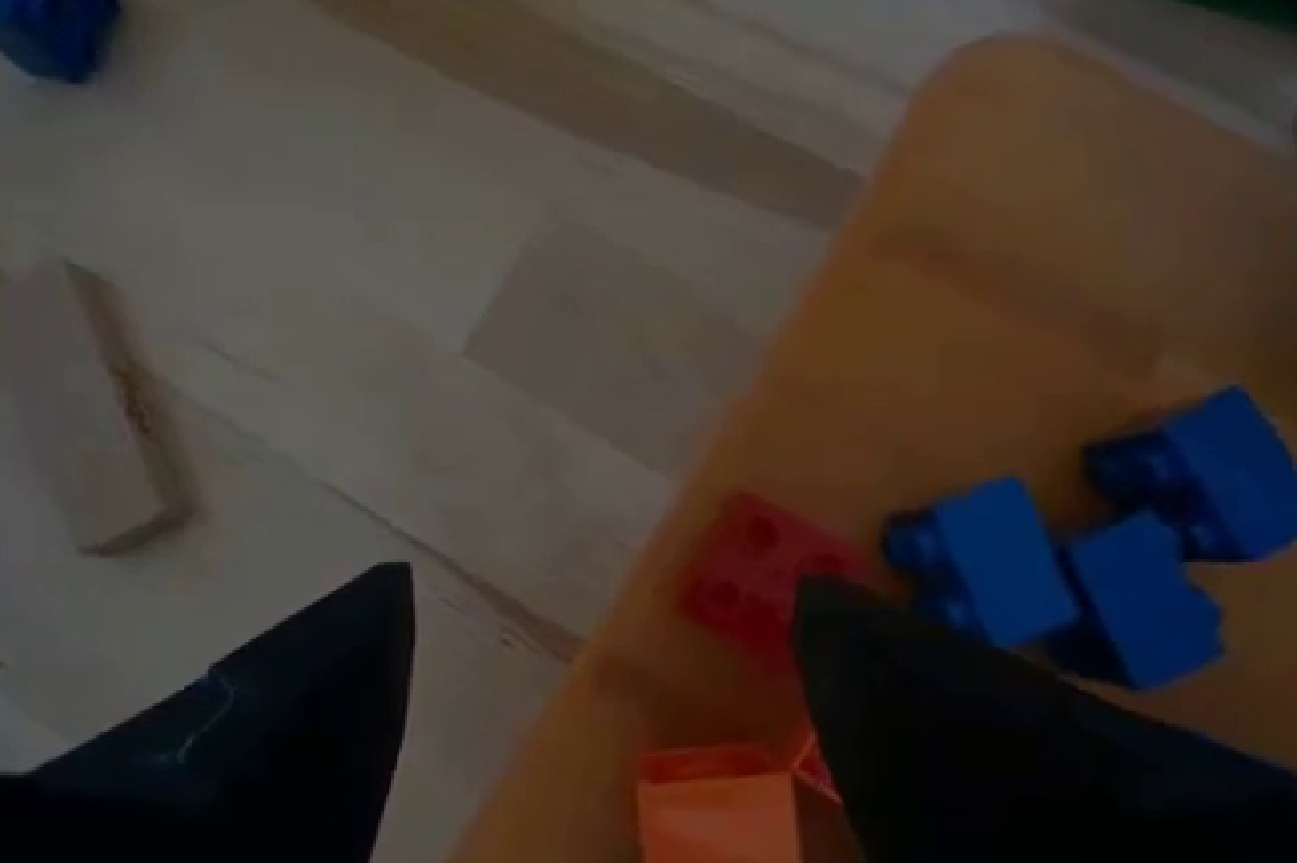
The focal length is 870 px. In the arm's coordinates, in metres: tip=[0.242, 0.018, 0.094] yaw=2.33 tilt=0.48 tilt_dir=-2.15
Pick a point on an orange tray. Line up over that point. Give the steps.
Orange tray: pixel (1005, 286)
Where the gripper would land: (625, 566)
Offset right in the image ≈ 0.096 m
Offset up in the image ≈ 0.070 m
Image right, in the arm's axes = (cos(yaw), sin(yaw)) = (cos(2.33), sin(2.33)) = (-0.688, 0.725)
Image up, in the arm's axes = (-sin(yaw), cos(yaw)) = (-0.725, -0.688)
Move = offset right × image right + offset up × image up = 0.096 × (-0.688, 0.725) + 0.070 × (-0.725, -0.688) = (-0.117, 0.021) m
New position = tip + move = (0.242, 0.018) + (-0.117, 0.021) = (0.125, 0.039) m
Distance to move = √((-0.117)² + 0.021²) = 0.119 m
Lined up before the move (within 0.02 m)? 0.119 ≥ 0.02, so no
